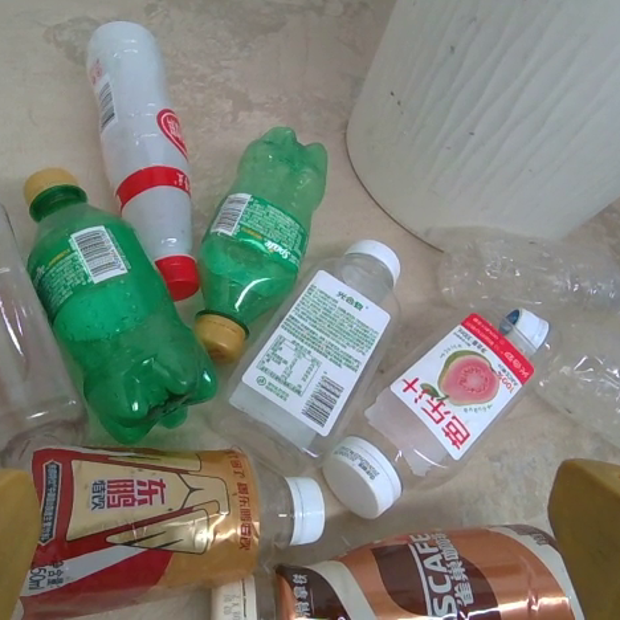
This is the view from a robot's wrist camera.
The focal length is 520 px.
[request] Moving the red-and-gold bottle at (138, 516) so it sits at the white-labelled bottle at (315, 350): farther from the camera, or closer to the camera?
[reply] farther
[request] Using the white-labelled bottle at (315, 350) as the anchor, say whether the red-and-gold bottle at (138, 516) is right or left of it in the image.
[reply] left
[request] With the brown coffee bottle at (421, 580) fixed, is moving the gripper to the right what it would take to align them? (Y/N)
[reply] Y
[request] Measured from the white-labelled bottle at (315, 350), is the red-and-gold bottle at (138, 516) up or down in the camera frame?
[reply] down
